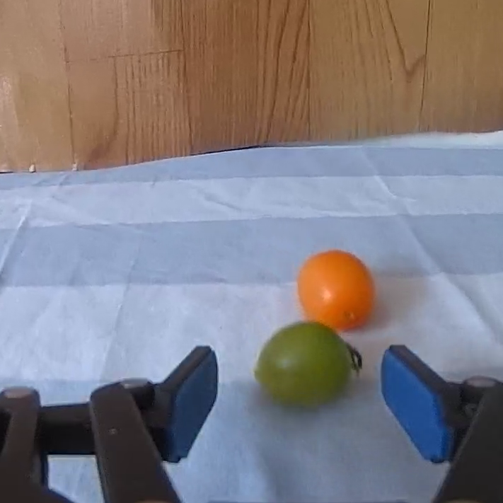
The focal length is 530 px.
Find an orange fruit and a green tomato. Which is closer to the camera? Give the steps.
Orange fruit: pixel (335, 284), depth ~ 20.2 cm
Green tomato: pixel (303, 366), depth ~ 16.4 cm
Compare the depths: 16.4 < 20.2
Answer: green tomato
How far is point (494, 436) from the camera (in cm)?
7.7
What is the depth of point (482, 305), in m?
0.22
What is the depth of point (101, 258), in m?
0.25
